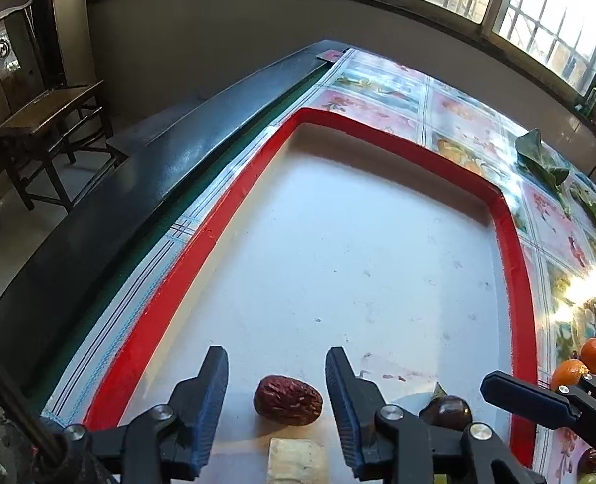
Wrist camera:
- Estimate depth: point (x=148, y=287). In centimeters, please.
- Approx. 15.4 centimeters
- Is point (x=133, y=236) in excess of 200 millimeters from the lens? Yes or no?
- No
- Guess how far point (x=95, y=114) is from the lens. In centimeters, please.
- Approx. 97.5 centimeters
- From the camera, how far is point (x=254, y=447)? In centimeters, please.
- Approx. 10.9 centimeters
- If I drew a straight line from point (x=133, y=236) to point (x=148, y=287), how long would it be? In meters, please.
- Approx. 0.037 meters
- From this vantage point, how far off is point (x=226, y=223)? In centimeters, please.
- Approx. 17.2 centimeters
